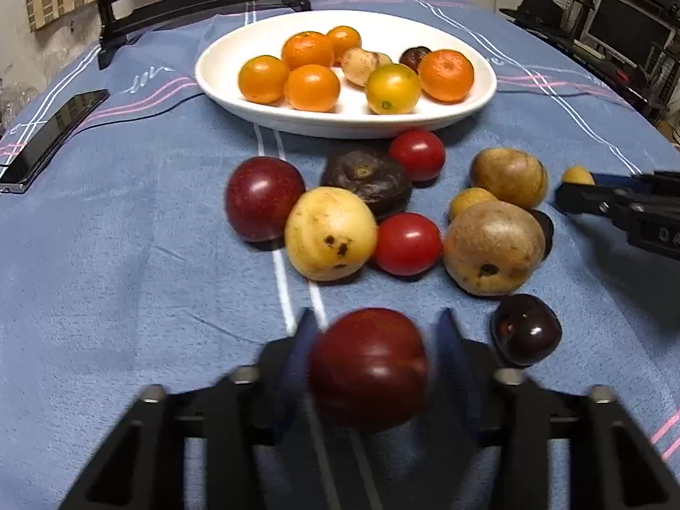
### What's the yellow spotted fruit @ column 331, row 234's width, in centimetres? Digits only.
3.6

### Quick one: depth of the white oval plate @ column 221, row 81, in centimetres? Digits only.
21.7

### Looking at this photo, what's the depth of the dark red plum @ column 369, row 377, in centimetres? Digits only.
8.6

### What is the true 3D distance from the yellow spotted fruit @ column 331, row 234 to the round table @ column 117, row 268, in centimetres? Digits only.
11.8

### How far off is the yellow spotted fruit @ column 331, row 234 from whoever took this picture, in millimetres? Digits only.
116

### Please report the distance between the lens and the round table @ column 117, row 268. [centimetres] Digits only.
12.4

